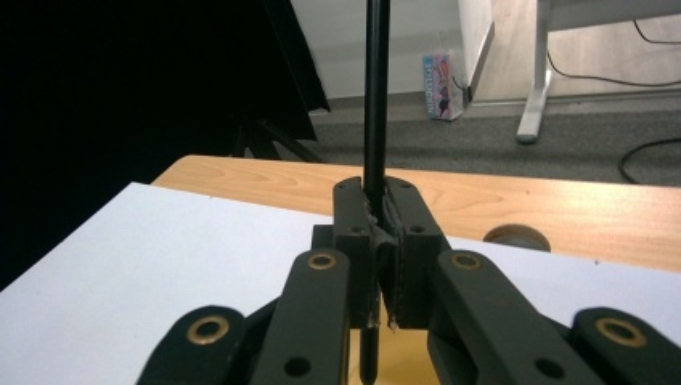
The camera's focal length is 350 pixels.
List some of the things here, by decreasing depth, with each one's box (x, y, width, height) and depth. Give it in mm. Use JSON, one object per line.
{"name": "colourful box", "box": [422, 55, 41, 65], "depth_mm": 1537}
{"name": "white metal table leg", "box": [516, 0, 35, 144], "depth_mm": 1275}
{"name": "black curtain", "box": [0, 0, 328, 289], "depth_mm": 954}
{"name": "white paper sheet", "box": [0, 184, 681, 201], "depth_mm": 353}

